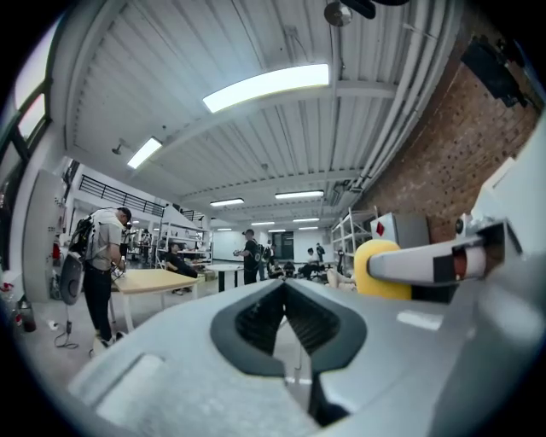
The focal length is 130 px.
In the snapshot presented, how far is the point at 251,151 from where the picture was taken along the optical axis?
6.485 ft

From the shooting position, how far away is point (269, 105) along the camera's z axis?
105.3 cm

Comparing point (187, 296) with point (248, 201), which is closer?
point (187, 296)

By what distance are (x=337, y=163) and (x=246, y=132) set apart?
1731mm

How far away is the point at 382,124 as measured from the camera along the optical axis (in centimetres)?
123.1

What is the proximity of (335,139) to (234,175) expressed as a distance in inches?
82.52

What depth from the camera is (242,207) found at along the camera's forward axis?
4499 millimetres

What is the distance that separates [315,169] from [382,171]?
1282mm

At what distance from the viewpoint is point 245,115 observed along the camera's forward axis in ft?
4.32

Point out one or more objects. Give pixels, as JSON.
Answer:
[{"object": "soap", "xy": [368, 254]}]

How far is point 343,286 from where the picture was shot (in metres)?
1.56

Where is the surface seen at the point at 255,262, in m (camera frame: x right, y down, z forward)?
(-0.408, 0.875, 2.388)

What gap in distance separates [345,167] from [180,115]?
2895mm

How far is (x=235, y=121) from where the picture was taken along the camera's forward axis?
1.39m

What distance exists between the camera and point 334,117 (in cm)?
130.7

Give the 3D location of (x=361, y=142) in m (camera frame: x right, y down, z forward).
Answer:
(1.326, -1.180, 1.638)

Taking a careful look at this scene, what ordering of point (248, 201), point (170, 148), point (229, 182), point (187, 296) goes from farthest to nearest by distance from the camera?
point (248, 201) → point (229, 182) → point (187, 296) → point (170, 148)

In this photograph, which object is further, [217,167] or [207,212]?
[207,212]
